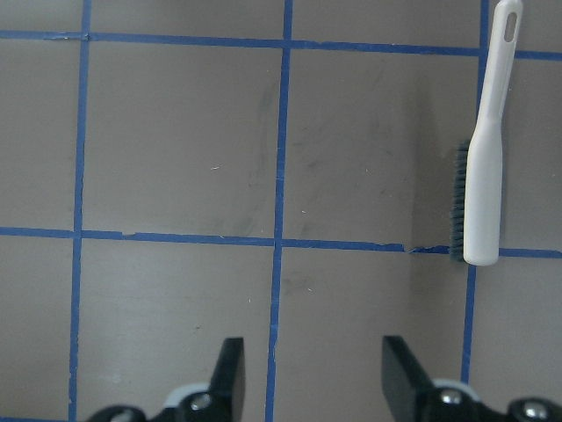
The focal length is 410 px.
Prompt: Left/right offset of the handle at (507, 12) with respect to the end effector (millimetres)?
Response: 208 mm to the right.

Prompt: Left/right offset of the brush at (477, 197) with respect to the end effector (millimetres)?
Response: 193 mm to the right.

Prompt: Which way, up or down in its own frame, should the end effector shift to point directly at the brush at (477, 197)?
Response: Up.

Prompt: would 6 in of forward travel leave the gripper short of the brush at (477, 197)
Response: Yes.

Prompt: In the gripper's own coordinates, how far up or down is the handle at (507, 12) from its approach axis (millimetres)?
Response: 229 mm up.

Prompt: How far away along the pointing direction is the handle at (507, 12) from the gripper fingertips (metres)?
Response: 0.267 m.

